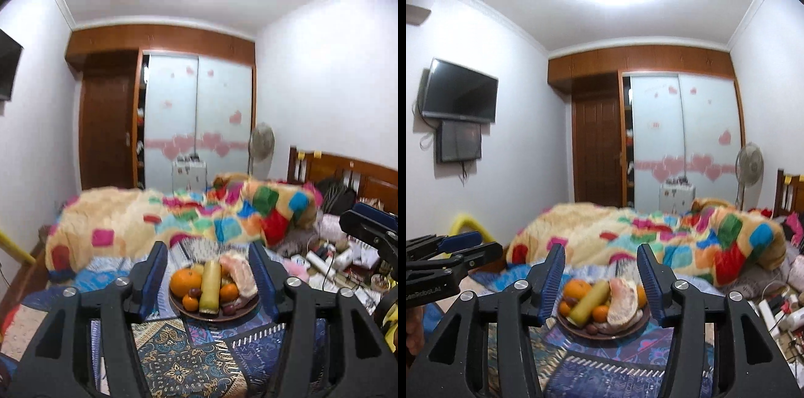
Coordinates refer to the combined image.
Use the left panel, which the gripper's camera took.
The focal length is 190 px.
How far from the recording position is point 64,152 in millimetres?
1976

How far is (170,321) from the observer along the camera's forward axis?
0.295 m

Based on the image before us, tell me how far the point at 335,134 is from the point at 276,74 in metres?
1.118

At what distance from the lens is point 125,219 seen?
767 millimetres

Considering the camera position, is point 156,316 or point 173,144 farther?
point 173,144

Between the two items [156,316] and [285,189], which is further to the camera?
[285,189]

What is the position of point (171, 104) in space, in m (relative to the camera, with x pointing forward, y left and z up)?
(2.021, 0.339, 1.112)

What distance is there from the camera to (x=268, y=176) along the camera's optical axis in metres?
2.192

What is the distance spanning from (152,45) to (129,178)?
1890 millimetres

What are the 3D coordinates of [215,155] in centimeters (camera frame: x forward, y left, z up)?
(232.6, -20.4, 54.1)

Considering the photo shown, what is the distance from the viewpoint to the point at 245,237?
737mm

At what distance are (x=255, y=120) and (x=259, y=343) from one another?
2538mm

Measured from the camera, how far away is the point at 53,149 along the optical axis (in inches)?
64.68

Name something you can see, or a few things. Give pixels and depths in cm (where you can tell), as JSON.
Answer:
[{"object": "long yellow-green fruit", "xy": [210, 288], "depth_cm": 31.9}, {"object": "wooden headboard", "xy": [361, 178], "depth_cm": 99.2}, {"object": "colourful quilt", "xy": [177, 221]}, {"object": "fan", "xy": [262, 144], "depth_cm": 187.9}]

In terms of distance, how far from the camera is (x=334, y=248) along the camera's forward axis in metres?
0.793

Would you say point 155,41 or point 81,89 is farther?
point 81,89

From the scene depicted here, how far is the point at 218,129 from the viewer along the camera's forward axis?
2.240 m

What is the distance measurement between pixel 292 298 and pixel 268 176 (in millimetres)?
2278
